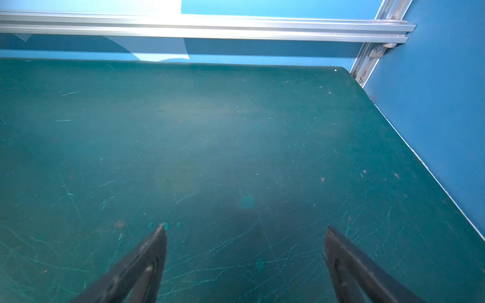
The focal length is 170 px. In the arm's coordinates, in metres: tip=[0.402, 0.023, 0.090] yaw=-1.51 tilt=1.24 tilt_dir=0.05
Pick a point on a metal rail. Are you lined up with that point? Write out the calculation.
Metal rail: at (383, 29)
Where the gripper would land, going straight down: (239, 275)
Gap right in the image ≈ 0.272 m
Gap up in the image ≈ 0.355 m
Image right, in the arm's axes = (cos(yaw), sin(yaw)) = (cos(-1.51), sin(-1.51)) = (0.061, -0.998)
Image up, in the arm's axes = (-sin(yaw), cos(yaw)) = (0.998, 0.061)
Move = gap right * image right + gap up * image up = 0.272 * (0.061, -0.998) + 0.355 * (0.998, 0.061) = (0.371, -0.250) m
Target = tip + move = (0.402, 0.023) + (0.371, -0.250) = (0.773, -0.227) m
Distance to move = sqrt(0.371^2 + (-0.250)^2) = 0.447 m
Lined up (within 0.02 m)? 0.447 >= 0.02, so no
